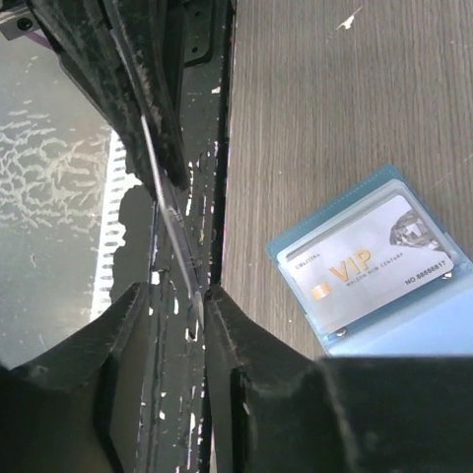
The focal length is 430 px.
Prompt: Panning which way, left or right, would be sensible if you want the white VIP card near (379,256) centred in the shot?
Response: right

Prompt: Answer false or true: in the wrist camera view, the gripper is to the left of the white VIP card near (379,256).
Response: true

